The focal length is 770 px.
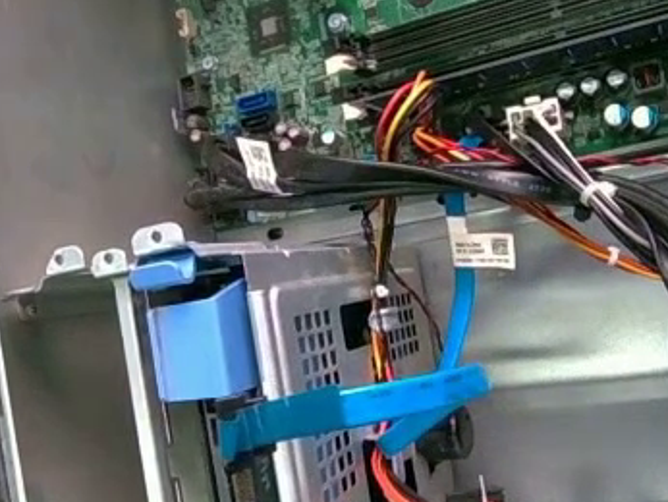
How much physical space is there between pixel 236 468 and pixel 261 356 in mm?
31

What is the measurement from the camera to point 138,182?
326 millimetres

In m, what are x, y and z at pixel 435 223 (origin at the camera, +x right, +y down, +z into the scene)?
(0.044, -0.012, 0.338)

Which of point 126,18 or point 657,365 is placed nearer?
point 657,365

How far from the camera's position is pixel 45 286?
23.0 centimetres

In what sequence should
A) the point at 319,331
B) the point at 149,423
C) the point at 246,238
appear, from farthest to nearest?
the point at 246,238 > the point at 319,331 > the point at 149,423

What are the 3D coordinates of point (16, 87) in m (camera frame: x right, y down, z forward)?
(-0.115, -0.059, 0.276)

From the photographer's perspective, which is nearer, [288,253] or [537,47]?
[288,253]

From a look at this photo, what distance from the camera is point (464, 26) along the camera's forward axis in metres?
0.31

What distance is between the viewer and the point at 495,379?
1.071 ft

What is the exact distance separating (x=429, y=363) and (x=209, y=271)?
131 millimetres

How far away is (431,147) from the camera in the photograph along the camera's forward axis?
274 millimetres

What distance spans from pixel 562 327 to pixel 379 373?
0.10 metres

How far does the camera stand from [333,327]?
0.25 meters

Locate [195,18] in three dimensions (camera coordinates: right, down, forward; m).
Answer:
(-0.066, -0.110, 0.367)

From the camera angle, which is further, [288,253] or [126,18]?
[126,18]

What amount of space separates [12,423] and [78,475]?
55 mm

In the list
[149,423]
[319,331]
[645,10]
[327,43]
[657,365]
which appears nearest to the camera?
[149,423]

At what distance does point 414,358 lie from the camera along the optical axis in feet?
0.97

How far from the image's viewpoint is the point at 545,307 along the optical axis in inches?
12.51

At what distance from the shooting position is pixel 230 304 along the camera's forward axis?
0.21 metres

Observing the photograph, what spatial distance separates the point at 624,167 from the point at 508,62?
0.06 meters

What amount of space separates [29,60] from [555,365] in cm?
23.8
